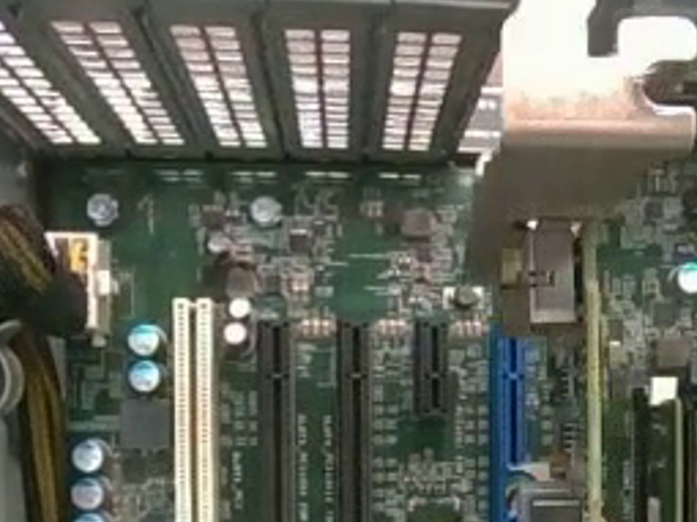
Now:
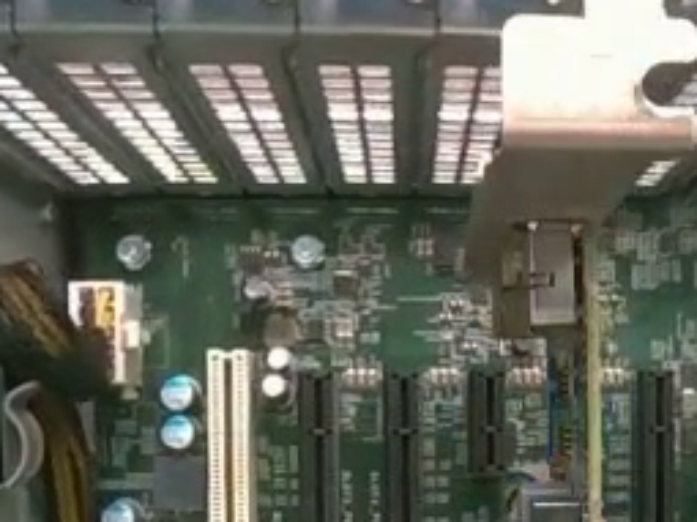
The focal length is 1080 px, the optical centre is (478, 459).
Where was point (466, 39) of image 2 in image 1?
[418, 8]
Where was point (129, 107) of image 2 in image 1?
[110, 67]
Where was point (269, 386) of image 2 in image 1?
[230, 334]
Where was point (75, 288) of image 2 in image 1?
[51, 238]
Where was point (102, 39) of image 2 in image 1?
out of view
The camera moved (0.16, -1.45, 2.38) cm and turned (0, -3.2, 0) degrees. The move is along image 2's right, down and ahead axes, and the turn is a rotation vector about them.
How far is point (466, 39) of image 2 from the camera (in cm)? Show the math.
Same point in image 1: (418, 8)
Lens distortion: small
With the camera's turn undone = (418, 8) rotated by (0, 3.2, 0) degrees = (478, 9)
Shift in y = 9 − 39 = -30 px
Pixels from centre = 9 − 459 = -450 px
Depth = (focal length × move down − pixels from centre × move ahead) / shift = (1080 × (-1.45) − (-450) × 2.38) / (-30) = (-1566 − (-1071)) / (-30) = -495 / (-30) = 16.5 cm
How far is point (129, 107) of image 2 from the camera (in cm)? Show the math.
Same point in image 1: (110, 67)
Lens distortion: small
With the camera's turn undone = (110, 67) rotated by (0, 3.2, 0) degrees = (176, 74)
Shift in x = 176 − 129 = 47 px
Pixels from centre = 176 − 478 = -302 px
Depth = (focal length × move right − pixels from centre × move ahead) / shift = (1080 × 0.16 − (-302) × 2.38) / 47 = (172.8 − (-718.76)) / 47 = 891.56 / 47 = 19.0 cm
